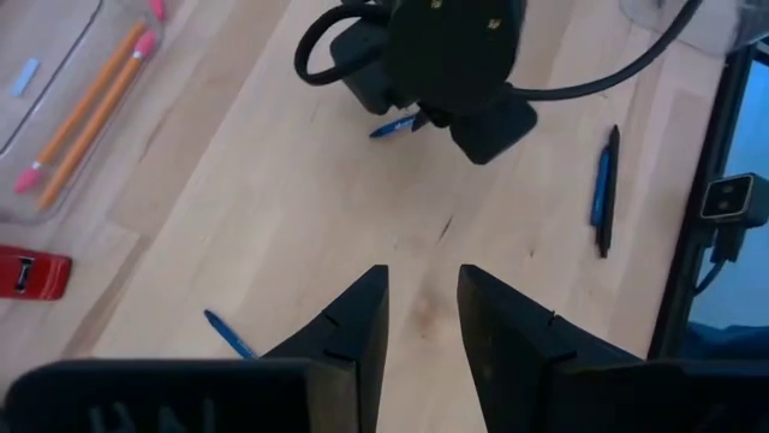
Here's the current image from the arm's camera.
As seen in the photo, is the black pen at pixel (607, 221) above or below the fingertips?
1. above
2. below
1
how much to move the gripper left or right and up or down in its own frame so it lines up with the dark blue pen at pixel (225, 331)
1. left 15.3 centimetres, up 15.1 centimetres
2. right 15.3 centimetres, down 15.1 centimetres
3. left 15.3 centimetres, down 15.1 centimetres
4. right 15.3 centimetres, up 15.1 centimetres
3
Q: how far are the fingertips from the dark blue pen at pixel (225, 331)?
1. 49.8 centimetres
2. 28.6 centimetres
2
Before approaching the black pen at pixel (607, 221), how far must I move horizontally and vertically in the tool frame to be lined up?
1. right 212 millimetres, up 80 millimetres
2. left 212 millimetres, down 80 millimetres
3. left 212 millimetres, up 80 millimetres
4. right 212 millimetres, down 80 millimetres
4
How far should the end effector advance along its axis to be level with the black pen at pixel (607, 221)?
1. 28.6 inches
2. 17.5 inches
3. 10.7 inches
3
